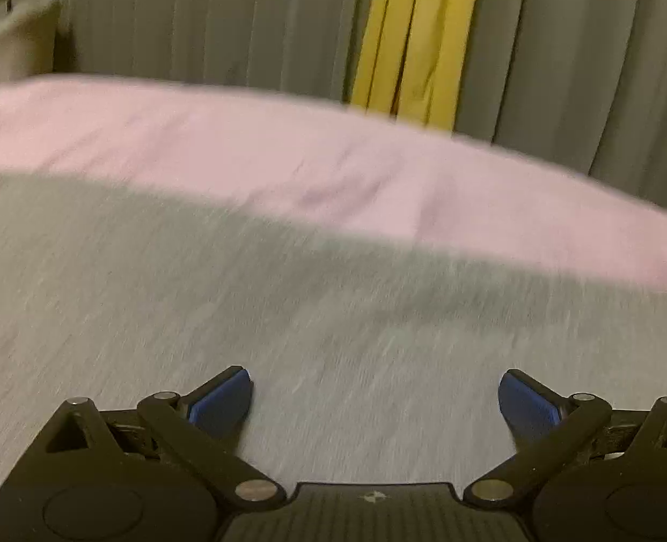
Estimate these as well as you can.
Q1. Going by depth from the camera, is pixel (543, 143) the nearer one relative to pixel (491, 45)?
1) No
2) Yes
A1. 1

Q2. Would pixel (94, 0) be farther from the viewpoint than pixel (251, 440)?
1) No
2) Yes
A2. 2

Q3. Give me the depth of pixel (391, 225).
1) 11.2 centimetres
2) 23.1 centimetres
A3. 2

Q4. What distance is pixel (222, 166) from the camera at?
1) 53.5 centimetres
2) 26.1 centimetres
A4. 2

